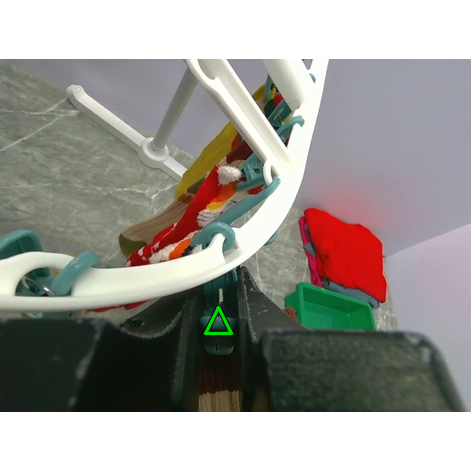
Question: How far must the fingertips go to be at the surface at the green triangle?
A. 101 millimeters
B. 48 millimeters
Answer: B

